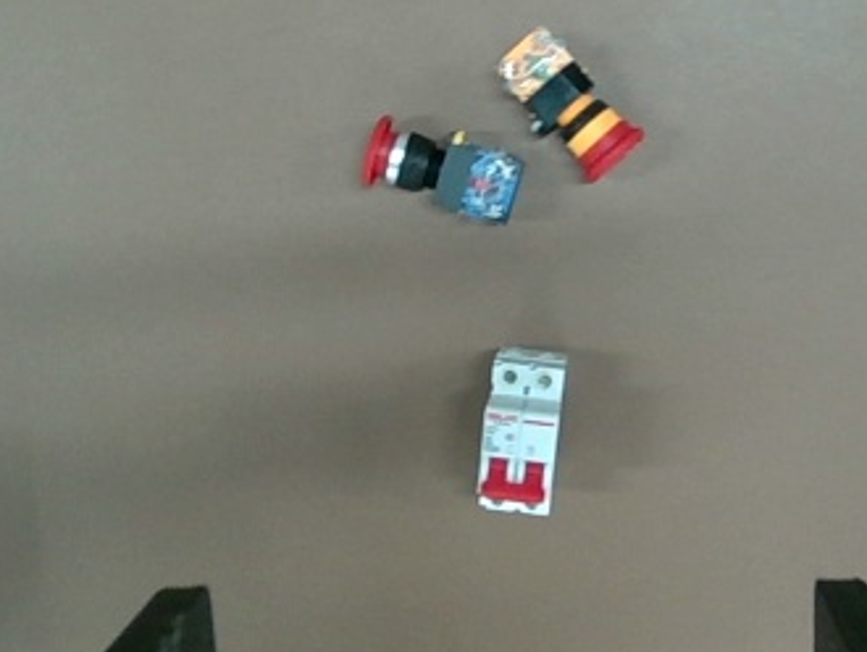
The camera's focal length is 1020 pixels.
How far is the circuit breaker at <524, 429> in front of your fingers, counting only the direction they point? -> Only counting the approach direction, the circuit breaker at <524, 429> is forward of the fingertip plane by 316 millimetres.
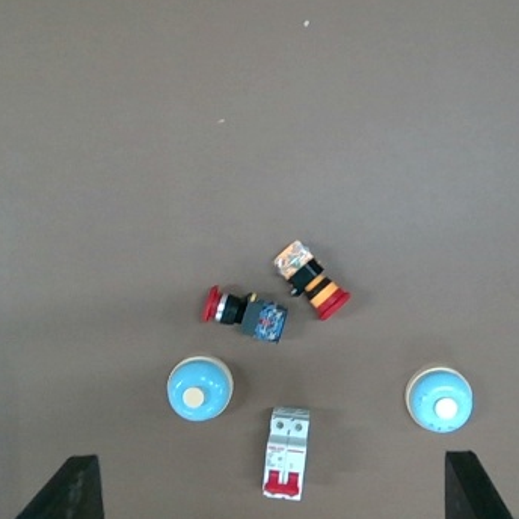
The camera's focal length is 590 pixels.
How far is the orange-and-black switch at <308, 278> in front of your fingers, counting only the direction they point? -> Only counting the approach direction, the orange-and-black switch at <308, 278> is forward of the fingertip plane by 393 millimetres.
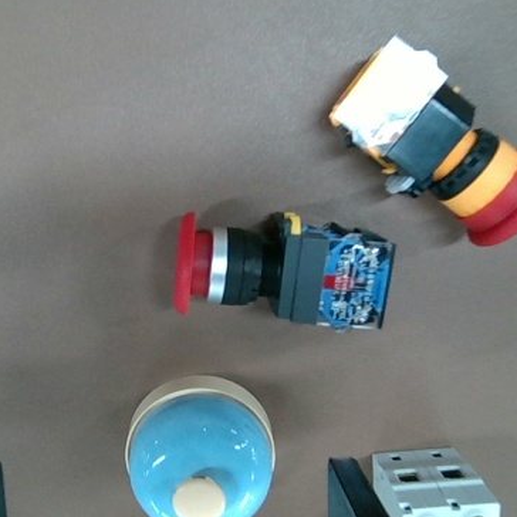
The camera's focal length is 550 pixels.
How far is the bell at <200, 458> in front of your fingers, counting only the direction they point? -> Only counting the approach direction, the bell at <200, 458> is forward of the fingertip plane by 41 millimetres.
